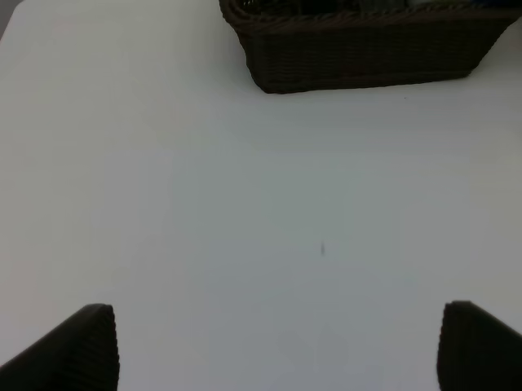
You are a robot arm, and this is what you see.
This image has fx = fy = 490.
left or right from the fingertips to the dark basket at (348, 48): Right.
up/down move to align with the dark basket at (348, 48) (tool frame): 2.2 centimetres up.
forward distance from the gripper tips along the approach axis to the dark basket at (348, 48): 38.2 centimetres.
